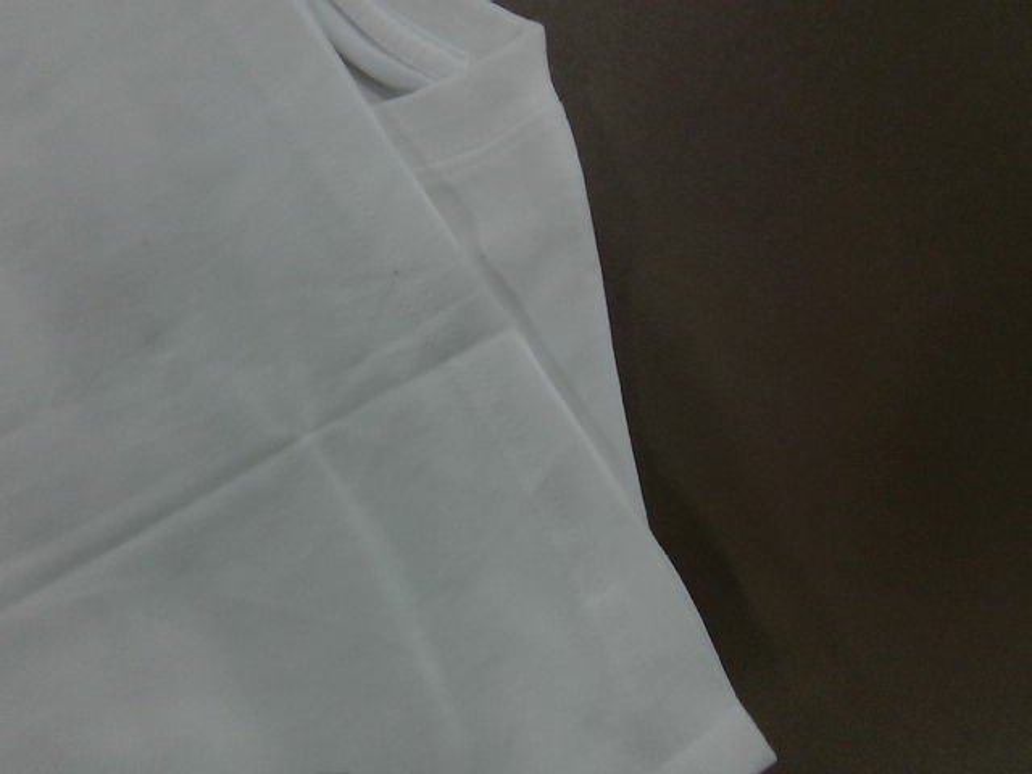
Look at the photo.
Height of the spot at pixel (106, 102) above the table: 0.0 cm
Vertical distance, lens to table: 19.8 cm
